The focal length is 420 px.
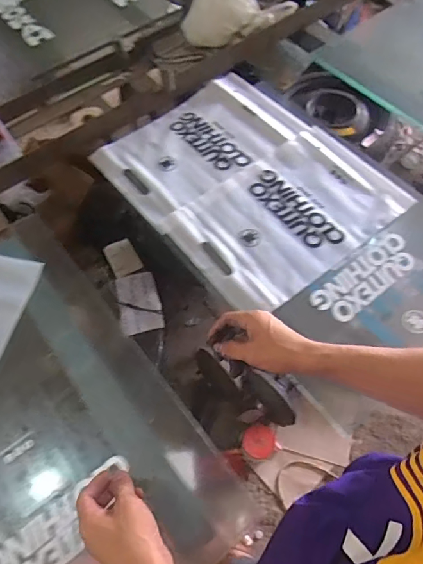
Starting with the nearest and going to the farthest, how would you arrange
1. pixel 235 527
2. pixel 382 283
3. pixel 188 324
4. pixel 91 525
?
pixel 91 525 → pixel 382 283 → pixel 235 527 → pixel 188 324

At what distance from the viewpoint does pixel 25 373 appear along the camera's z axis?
0.606 m

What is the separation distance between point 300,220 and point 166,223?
0.230 m

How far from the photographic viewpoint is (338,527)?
0.422 m

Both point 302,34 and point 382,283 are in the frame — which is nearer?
point 382,283

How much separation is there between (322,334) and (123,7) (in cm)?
91.5

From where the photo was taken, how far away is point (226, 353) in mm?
539

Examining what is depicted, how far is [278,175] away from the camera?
77.6 centimetres

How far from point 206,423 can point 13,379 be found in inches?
35.46

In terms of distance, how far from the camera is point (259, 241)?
71.1cm

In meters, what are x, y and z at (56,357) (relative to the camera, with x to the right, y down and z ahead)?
(-0.226, 0.111, 0.620)

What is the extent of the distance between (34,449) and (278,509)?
96.8 centimetres

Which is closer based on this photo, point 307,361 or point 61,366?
point 307,361

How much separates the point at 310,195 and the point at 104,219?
1011mm

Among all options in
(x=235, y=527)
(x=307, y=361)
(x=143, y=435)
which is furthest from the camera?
(x=235, y=527)

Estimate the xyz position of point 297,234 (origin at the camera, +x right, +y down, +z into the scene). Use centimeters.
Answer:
(14.5, -8.1, 71.7)

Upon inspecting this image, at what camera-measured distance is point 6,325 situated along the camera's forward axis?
0.641 m

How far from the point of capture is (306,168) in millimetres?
777

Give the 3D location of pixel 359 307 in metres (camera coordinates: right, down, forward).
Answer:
(0.227, 0.040, 0.650)

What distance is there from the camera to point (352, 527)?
15.73 inches

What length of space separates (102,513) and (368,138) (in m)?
1.428

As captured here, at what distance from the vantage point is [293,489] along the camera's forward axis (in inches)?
49.94
